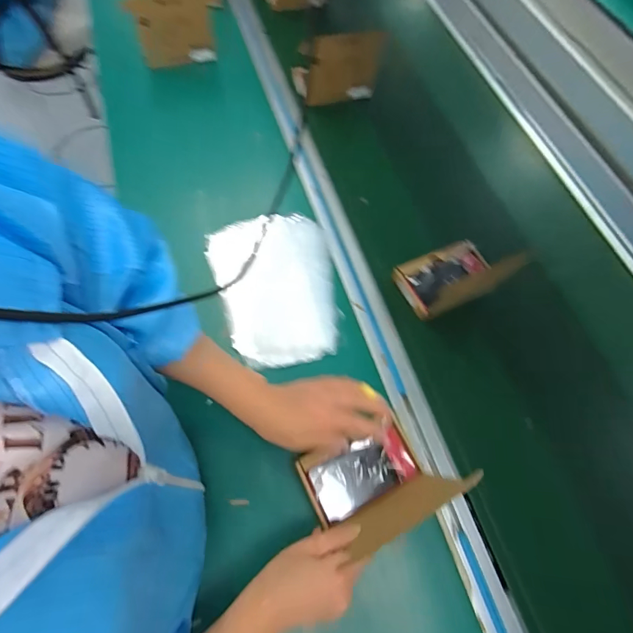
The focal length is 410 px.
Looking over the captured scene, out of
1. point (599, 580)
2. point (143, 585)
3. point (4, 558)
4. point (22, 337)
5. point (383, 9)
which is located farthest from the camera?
point (383, 9)

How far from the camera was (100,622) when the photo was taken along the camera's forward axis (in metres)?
0.212

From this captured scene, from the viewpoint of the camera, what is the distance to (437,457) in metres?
0.534

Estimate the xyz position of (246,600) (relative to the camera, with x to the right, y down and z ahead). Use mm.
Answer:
(-59, 236, 338)

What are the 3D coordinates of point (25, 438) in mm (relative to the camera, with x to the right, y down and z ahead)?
(-131, 55, 183)

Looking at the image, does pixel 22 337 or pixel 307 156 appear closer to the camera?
pixel 22 337

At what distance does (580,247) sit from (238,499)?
866 mm

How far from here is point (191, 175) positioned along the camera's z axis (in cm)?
76.2

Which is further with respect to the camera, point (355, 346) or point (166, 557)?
point (355, 346)

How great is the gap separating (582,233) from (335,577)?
867 millimetres

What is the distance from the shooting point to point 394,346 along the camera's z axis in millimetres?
602

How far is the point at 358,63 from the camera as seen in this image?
2.316 ft

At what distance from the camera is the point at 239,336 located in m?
0.549

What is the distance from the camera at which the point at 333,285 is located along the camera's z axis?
59.3 cm

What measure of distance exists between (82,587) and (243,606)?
18.3 centimetres

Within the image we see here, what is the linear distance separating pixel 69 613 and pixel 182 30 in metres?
0.858

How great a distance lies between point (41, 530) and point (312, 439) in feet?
0.896

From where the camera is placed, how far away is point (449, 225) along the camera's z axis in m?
1.014

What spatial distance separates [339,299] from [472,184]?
557 millimetres

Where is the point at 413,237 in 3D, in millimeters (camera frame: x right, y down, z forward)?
(254, -206, 1061)

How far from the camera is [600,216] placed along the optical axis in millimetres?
744

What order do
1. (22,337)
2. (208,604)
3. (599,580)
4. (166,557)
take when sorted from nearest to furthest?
(22,337), (166,557), (208,604), (599,580)

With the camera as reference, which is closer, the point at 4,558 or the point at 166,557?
the point at 4,558
